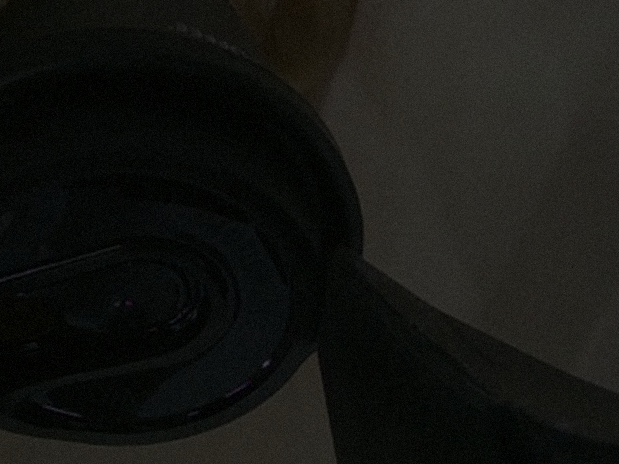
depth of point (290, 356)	14.9 cm
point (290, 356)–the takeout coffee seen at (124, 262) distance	3.6 cm
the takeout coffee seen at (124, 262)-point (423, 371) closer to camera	Point (423, 371)
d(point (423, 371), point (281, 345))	5.6 cm
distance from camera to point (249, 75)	12.9 cm
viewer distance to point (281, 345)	14.8 cm
